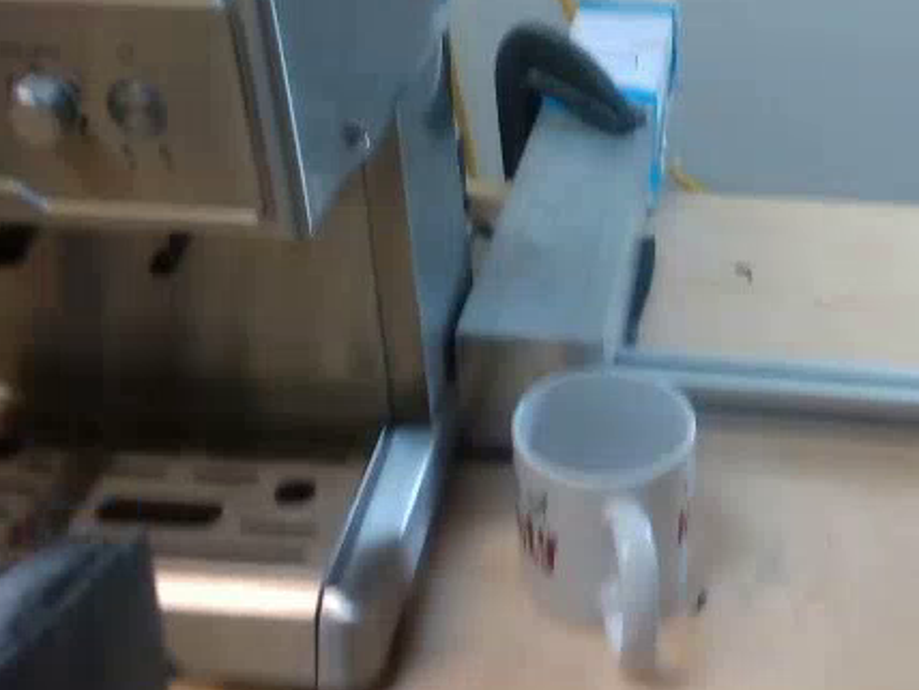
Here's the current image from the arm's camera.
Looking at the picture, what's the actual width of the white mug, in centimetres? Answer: 7.9 centimetres.
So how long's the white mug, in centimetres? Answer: 12.9 centimetres.
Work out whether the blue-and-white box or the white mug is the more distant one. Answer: The blue-and-white box.
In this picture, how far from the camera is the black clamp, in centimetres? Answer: 87.5 centimetres.
